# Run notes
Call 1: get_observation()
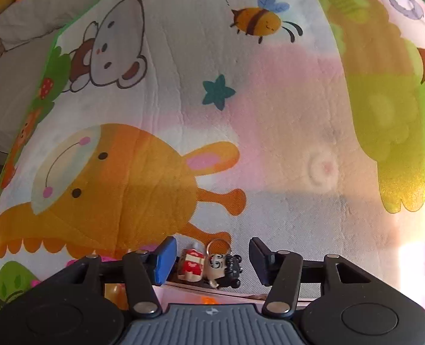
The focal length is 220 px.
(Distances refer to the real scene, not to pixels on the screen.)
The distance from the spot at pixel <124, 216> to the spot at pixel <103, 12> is 41.9 cm.
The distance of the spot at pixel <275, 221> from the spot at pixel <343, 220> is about 7.7 cm.
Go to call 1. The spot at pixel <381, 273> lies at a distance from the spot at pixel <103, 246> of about 30.3 cm.
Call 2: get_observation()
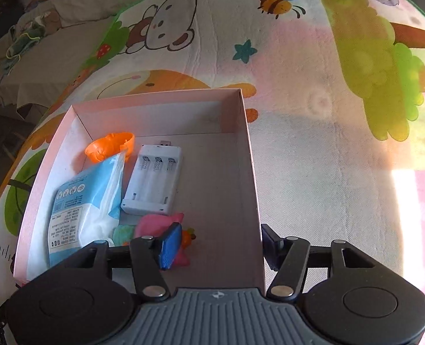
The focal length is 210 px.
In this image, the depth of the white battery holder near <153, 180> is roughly 20.7 cm.
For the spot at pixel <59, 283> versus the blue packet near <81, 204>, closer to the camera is the spot at pixel <59, 283>.
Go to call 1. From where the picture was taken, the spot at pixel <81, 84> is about 38.0 cm away.
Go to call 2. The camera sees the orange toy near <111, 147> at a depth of 22.5 cm.
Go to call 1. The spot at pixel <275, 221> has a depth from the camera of 21.8 cm.
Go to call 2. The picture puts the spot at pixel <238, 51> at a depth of 32.6 cm.
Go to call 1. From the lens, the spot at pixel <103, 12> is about 33.7 cm away.
